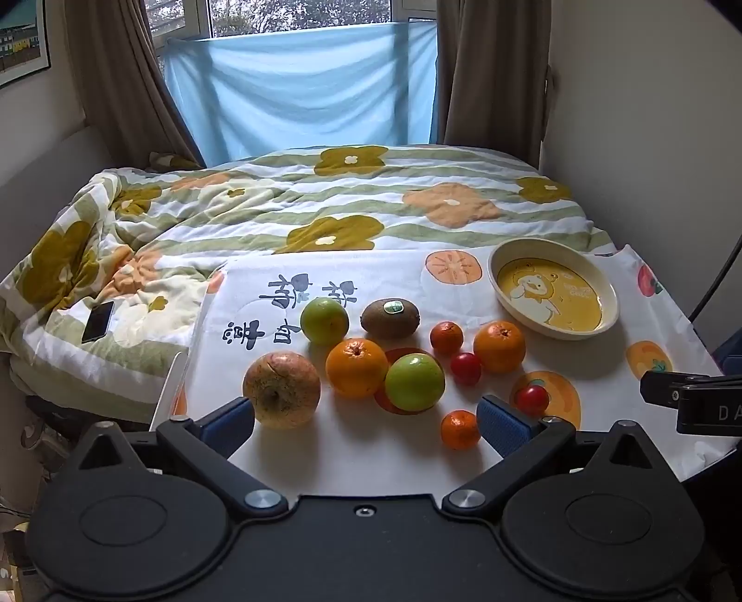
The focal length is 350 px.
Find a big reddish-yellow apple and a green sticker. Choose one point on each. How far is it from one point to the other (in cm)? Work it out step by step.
Big reddish-yellow apple: at (282, 389), depth ≈ 28.2 cm
Green sticker: at (394, 307), depth ≈ 37.7 cm
Offset in the image plane ≈ 12.5 cm
Depth offset = 37.7 - 28.2 = 9.5 cm
Distance = √(offset in the image plane² + depth offset²) = √(12.5² + 9.5²) = 15.7 cm
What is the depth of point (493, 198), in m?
1.01
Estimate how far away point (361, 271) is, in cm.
48.4
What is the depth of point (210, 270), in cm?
82.2
